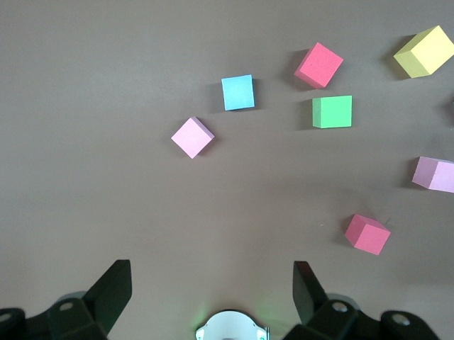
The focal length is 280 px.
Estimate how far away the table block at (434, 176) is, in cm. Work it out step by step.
Actual span ≈ 6.2 cm
Edge pixels: (432, 189), (437, 159)
Span in pixels = √((437 - 432)² + (189 - 159)²) = 30 px
Depth = focal length × actual span / span in pixels = 280 × 6.2 / 30 = 57.9 cm
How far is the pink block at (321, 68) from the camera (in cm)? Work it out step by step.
Actual span ≈ 6.4 cm
Edge pixels: (304, 57), (332, 75)
Span in pixels = √((332 - 304)² + (75 - 57)²) = 33 px
Depth = focal length × actual span / span in pixels = 280 × 6.4 / 33 = 54.3 cm
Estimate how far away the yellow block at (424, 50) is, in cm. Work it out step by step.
Actual span ≈ 7.8 cm
Edge pixels: (413, 37), (438, 67)
Span in pixels = √((438 - 413)² + (67 - 37)²) = 39 px
Depth = focal length × actual span / span in pixels = 280 × 7.8 / 39 = 56.0 cm
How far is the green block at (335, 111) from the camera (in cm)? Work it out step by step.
Actual span ≈ 7.4 cm
Edge pixels: (313, 112), (351, 111)
Span in pixels = √((351 - 313)² + (112 - 111)²) = 38 px
Depth = focal length × actual span / span in pixels = 280 × 7.4 / 38 = 54.5 cm
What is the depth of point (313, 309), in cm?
11.4
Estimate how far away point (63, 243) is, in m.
0.700
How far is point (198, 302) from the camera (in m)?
0.726
